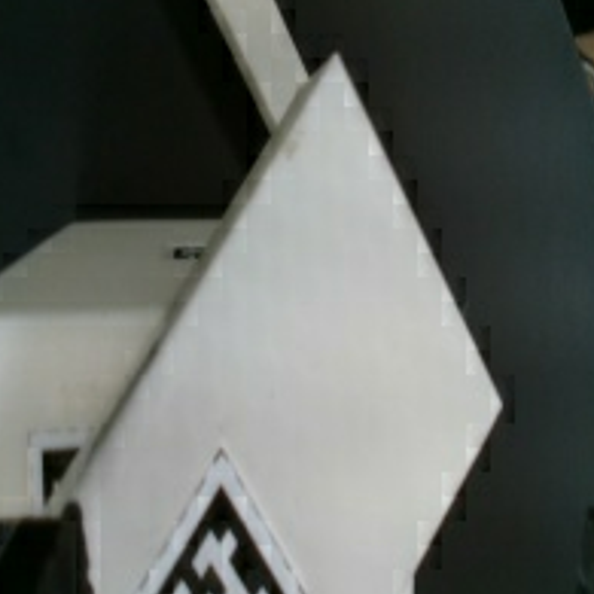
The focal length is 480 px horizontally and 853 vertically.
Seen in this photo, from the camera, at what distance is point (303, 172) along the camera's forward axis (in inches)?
3.62

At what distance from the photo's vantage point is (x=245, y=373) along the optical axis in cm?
9.3

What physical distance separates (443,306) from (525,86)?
8.47 inches

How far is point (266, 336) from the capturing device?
0.093 meters

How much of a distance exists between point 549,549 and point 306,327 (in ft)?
0.915

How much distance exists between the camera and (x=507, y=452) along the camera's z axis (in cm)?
29.5

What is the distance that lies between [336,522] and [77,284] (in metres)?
0.085

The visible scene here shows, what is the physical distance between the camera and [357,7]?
255 mm

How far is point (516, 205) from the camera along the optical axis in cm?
28.2

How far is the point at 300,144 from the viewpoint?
0.299ft

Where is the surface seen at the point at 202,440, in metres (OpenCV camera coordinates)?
(-0.018, 0.015, 0.092)

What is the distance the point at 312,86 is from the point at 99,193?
0.180m

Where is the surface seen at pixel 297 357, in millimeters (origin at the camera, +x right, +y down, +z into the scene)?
(0, 7, 95)

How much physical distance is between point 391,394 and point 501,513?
23.3 centimetres

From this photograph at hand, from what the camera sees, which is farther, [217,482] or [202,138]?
[202,138]

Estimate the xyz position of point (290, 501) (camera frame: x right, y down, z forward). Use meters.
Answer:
(-0.001, 0.023, 0.097)

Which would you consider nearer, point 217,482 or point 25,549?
point 25,549

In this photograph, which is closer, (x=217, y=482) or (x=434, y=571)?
(x=217, y=482)

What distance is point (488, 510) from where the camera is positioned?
0.296 m

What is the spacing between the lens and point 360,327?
0.098 metres

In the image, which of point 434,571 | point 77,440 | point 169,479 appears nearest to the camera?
point 169,479

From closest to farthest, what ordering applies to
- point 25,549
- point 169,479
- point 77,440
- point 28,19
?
1. point 25,549
2. point 169,479
3. point 77,440
4. point 28,19
